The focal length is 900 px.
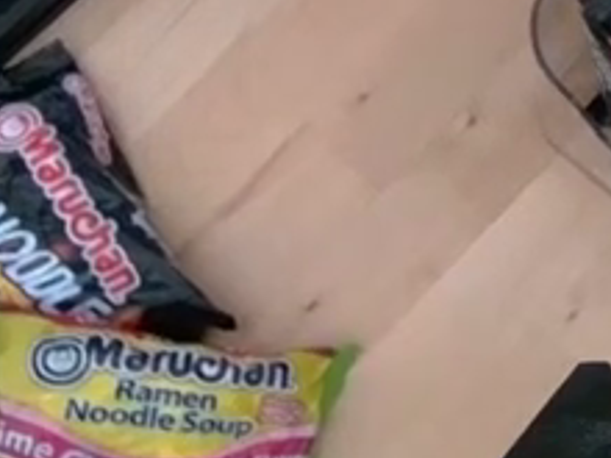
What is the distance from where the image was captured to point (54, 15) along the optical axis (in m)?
0.446

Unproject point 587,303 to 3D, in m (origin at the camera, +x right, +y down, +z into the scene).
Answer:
(0.127, 0.034, 0.395)

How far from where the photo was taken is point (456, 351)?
0.402m

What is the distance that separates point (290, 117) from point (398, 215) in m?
0.066

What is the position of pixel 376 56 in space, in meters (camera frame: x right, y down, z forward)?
(0.034, -0.080, 0.424)

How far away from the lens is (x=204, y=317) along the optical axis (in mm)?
398

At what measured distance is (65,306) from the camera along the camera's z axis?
0.394 m

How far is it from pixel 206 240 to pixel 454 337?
0.118 meters

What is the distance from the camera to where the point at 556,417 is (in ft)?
0.264

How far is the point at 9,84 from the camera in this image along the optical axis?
43.4 cm

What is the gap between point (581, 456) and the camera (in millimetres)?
71

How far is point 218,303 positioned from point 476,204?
0.123 metres

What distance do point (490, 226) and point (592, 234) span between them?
1.88 inches

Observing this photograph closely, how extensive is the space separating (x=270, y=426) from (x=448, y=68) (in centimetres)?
17.8

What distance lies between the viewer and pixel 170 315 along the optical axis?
395 millimetres

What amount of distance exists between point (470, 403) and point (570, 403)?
324mm

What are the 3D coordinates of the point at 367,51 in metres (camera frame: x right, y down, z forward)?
(0.030, -0.082, 0.425)

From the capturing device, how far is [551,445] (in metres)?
0.074
